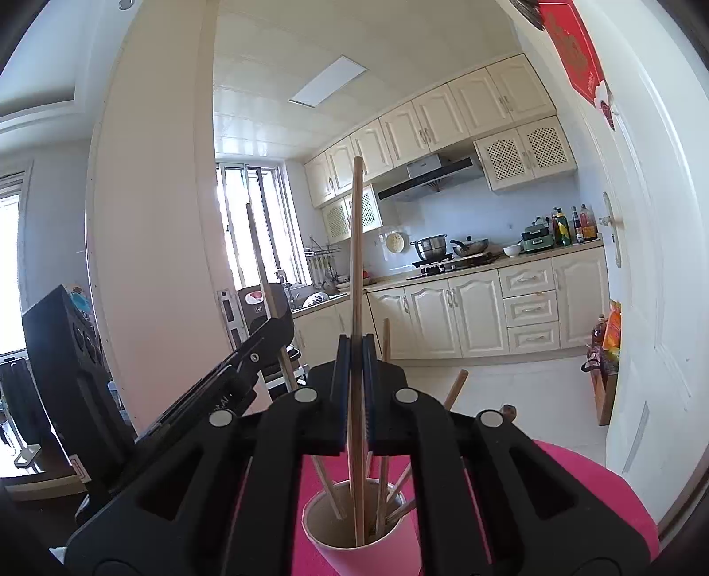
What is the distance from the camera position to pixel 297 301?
2.539 m

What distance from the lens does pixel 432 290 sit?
6.831 ft

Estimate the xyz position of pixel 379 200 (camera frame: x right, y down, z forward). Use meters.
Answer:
(0.222, -0.692, 2.563)

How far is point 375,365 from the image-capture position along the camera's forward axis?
9.7 cm

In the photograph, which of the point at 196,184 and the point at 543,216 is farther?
the point at 543,216

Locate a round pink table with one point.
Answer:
[590, 483]

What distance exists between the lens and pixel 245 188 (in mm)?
2515

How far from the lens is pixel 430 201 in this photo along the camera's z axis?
2.443 metres

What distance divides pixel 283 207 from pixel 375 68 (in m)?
1.711

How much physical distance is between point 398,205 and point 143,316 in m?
2.569

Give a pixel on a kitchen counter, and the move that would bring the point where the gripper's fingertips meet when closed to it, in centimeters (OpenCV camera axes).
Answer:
(526,258), offset (113.1, -13.4, 144.9)

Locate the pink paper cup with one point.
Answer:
(368, 558)

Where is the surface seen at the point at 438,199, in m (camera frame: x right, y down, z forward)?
(0.756, -0.673, 2.384)

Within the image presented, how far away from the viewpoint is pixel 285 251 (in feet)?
9.060

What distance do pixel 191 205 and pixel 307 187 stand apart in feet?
8.670

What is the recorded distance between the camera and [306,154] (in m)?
2.770

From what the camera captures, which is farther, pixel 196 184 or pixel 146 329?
pixel 196 184

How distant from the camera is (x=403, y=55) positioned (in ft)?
4.631

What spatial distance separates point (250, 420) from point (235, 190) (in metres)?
2.788

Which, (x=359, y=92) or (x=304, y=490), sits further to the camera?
(x=359, y=92)
